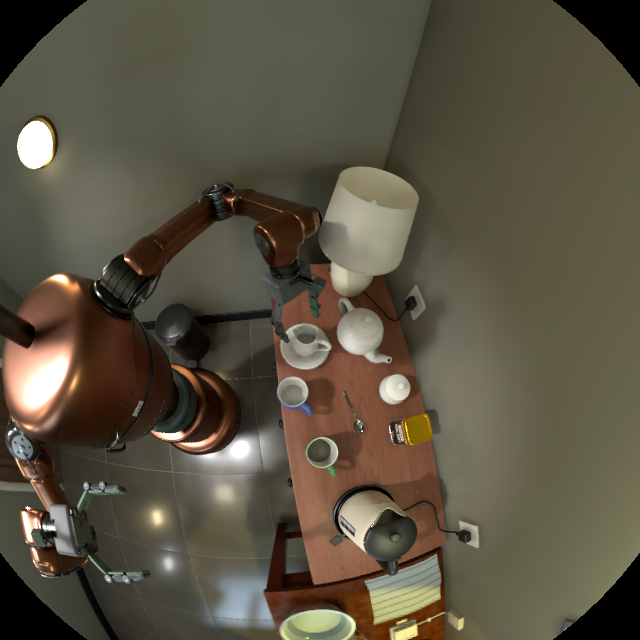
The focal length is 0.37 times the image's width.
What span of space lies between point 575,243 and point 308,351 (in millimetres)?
665

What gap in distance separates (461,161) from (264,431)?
153.2cm

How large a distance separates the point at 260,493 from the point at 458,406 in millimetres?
1220

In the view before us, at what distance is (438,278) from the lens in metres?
0.592

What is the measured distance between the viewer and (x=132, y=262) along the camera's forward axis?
0.379 m

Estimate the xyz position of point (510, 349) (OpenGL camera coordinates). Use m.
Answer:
(0.379, -0.059, -0.366)

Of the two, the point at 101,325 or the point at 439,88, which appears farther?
the point at 439,88

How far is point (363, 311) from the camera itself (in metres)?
0.679

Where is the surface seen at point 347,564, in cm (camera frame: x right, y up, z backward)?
(7.9, -70.6, -42.5)

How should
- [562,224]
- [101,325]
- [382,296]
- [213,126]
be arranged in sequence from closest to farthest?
[562,224], [101,325], [213,126], [382,296]

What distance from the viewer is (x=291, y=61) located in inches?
15.15

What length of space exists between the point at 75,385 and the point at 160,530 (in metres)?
1.528

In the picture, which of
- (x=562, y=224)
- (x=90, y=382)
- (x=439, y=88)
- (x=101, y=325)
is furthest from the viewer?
(x=439, y=88)

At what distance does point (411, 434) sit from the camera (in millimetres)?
531

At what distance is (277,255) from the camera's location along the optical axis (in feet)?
1.370

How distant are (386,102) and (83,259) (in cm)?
154.3

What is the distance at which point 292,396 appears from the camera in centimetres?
64.3

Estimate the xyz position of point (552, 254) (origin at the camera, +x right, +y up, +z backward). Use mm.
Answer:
(383, 108, -248)

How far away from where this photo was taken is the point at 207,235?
0.938m

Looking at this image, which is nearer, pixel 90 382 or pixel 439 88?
pixel 90 382

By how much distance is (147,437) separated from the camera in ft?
3.783

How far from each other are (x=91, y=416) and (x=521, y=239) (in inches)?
34.09

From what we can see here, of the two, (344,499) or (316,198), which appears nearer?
(344,499)
